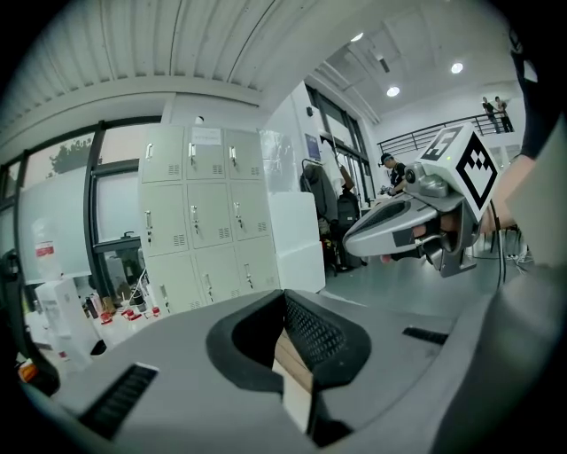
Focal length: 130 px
> Need the camera-distance difference: the spot at pixel [273, 168] minus the spot at pixel [224, 161]. Round it. Spell it out.
thirty-one centimetres
> Estimate the distance between the camera and the spot at pixel [178, 128]. Round it. Spell it out.
seventy centimetres
> Checking: how far is the spot at pixel [165, 285] from my camera right now? Round it. Spell it out.
sixty-five centimetres
> Let me know the depth of the spot at pixel [183, 118]. Round it. Spell it out.
one hundred seven centimetres
> Between the spot at pixel [386, 120] and the spot at pixel [318, 219], which is nearer the lens?
the spot at pixel [318, 219]
> How far is the spot at pixel [165, 285] from the spot at pixel [273, 168]? Round it. Spell it out.
one hundred twenty-seven centimetres
